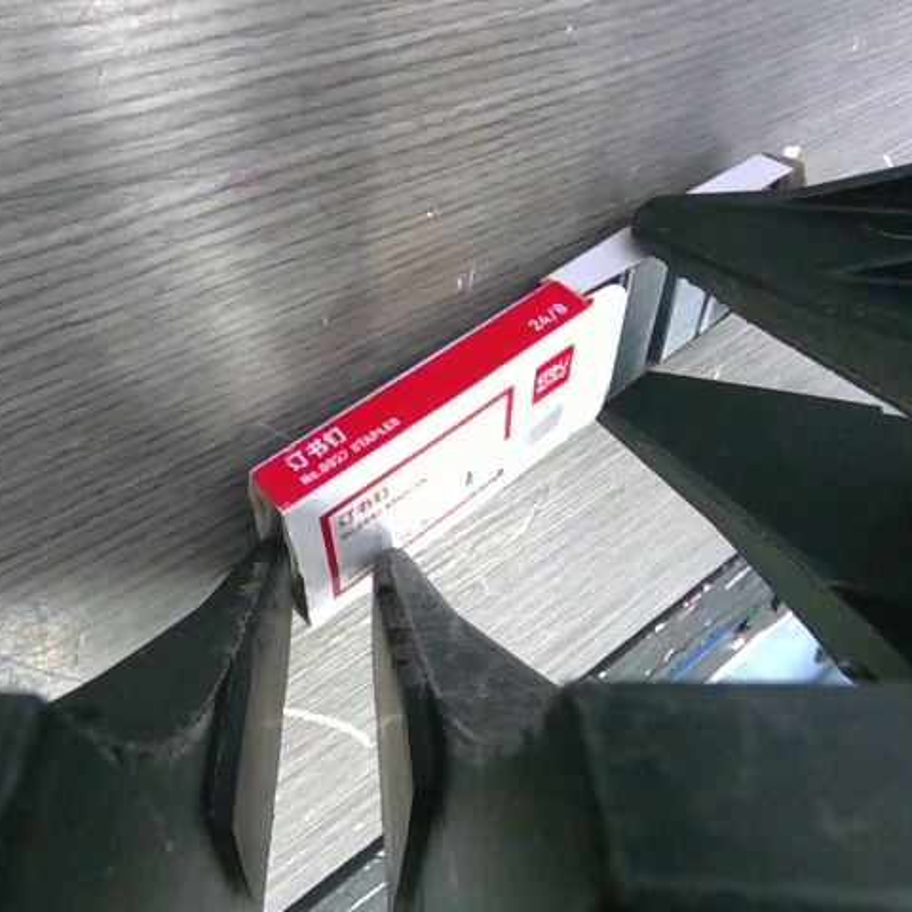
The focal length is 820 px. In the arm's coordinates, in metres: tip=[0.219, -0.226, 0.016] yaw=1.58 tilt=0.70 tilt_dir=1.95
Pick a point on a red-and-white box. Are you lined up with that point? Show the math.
Red-and-white box: pixel (394, 470)
Going straight down, the gripper lands at: (322, 559)
Error right in the picture ≈ 0.009 m
Error up in the picture ≈ 0.021 m
Picture right, in the arm's axes = (cos(yaw), sin(yaw)) = (cos(1.58), sin(1.58)) = (-0.009, 1.000)
Picture up, in the arm's axes = (-sin(yaw), cos(yaw)) = (-1.000, -0.009)
Move = error right × picture right + error up × picture up = 0.009 × (-0.009, 1.000) + 0.021 × (-1.000, -0.009) = (-0.021, 0.009) m
New position = tip + move = (0.219, -0.226) + (-0.021, 0.009) = (0.198, -0.217) m
Length of the move = √((-0.021)² + 0.009²) = 0.023 m
Lined up (within 0.02 m)? 0.023 ≥ 0.02, so no
